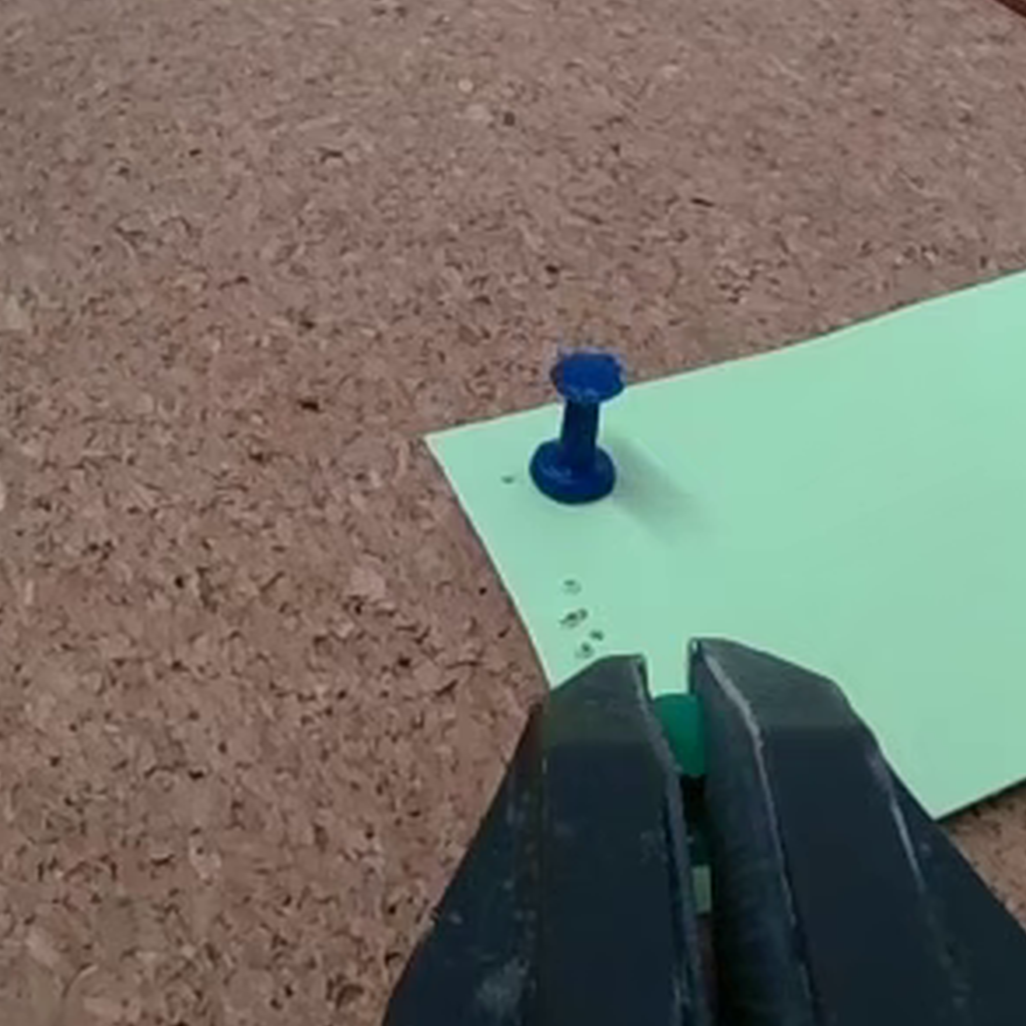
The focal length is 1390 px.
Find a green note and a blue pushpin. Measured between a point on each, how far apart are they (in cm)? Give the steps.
Green note: at (996, 505), depth ≈ 12.7 cm
Blue pushpin: at (569, 470), depth ≈ 12.6 cm
Difference in the image plane ≈ 3.9 cm
Depth difference = 12.7 - 12.6 = 0.1 cm
Total distance = √(difference in the image plane² + depth difference²) = √(3.9² + 0.1²) = 3.9 cm
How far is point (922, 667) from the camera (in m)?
0.111
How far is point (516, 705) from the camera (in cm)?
11.2
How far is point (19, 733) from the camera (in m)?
0.108
